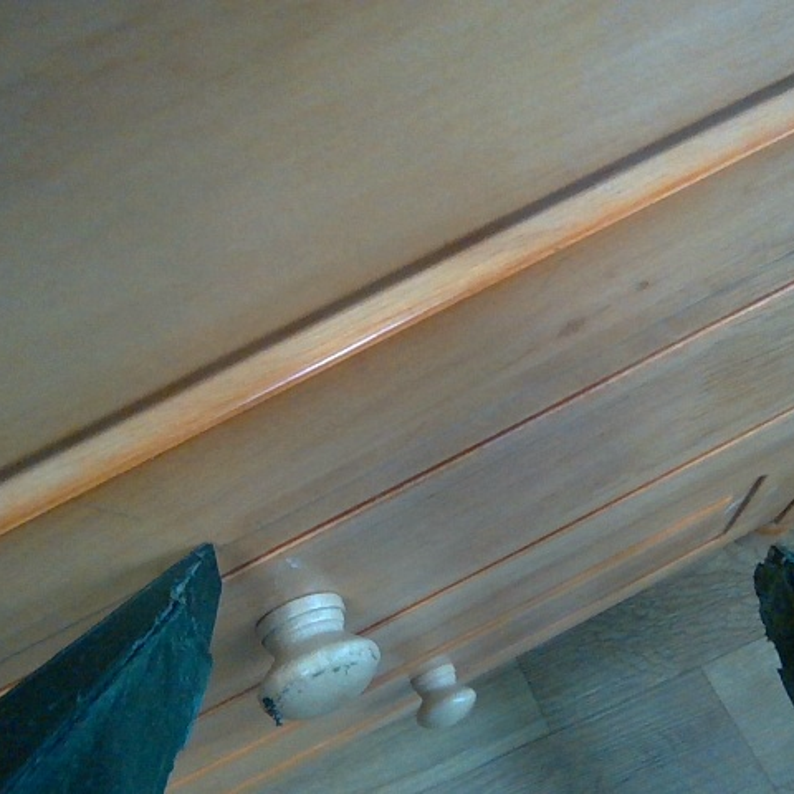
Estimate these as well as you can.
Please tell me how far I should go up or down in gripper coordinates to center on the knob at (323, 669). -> down by 0.035m
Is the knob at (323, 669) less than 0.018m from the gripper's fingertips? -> no
